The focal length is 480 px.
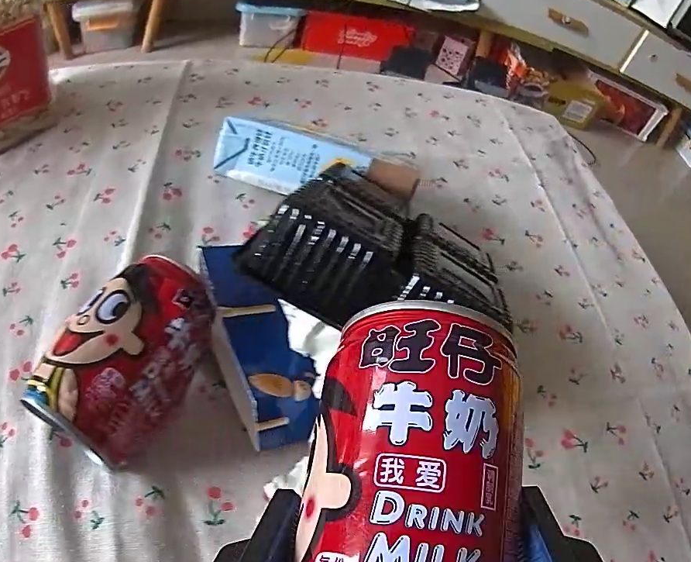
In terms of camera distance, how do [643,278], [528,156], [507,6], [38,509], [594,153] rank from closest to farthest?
[38,509] → [643,278] → [528,156] → [507,6] → [594,153]

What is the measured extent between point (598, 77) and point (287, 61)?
876 mm

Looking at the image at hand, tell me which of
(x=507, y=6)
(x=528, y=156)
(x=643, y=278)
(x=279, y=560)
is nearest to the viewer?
(x=279, y=560)

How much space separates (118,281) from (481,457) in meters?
0.157

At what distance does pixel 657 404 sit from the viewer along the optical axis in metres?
0.250

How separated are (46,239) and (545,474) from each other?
30.4 cm

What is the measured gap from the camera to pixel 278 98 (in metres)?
0.368

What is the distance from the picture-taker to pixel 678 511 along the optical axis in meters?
0.202

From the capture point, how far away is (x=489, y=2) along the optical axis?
3.252 feet

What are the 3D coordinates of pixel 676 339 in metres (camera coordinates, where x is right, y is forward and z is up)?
(0.255, 0.302, -0.034)

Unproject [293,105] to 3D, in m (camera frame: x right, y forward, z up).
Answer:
(-0.044, 0.364, 0.142)

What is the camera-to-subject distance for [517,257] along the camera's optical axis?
1.002ft

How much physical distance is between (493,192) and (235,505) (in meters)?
0.281

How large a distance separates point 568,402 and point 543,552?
0.184 metres

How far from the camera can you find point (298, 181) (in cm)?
26.4

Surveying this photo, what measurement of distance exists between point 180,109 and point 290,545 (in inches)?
13.06

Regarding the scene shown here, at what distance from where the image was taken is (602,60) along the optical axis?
1.098 metres

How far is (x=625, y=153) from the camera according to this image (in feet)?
4.046

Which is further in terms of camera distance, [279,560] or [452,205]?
[452,205]

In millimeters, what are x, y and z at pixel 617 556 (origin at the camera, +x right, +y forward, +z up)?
(137, 182, -135)

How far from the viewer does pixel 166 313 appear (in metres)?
0.179

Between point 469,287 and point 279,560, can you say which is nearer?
point 279,560

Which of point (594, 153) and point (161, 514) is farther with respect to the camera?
point (594, 153)
